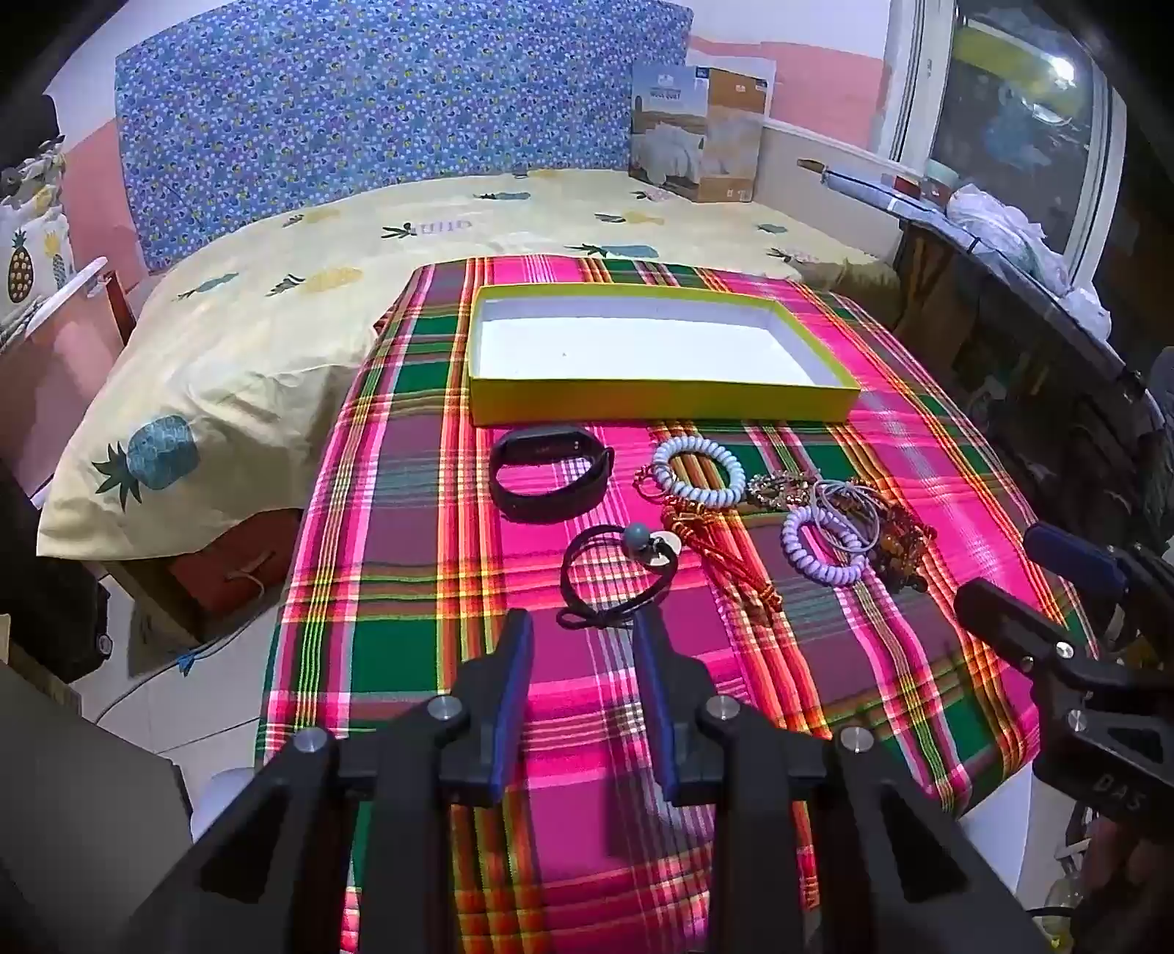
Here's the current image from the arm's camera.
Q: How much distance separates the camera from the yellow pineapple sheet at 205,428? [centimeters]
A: 39.4 centimeters.
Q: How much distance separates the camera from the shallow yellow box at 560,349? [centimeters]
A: 33.0 centimeters.
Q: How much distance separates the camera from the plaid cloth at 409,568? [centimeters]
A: 19.8 centimeters.
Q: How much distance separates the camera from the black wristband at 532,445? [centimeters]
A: 24.5 centimeters.
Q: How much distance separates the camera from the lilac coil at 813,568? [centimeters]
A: 20.9 centimeters.
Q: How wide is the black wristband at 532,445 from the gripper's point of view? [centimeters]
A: 6.6 centimeters.
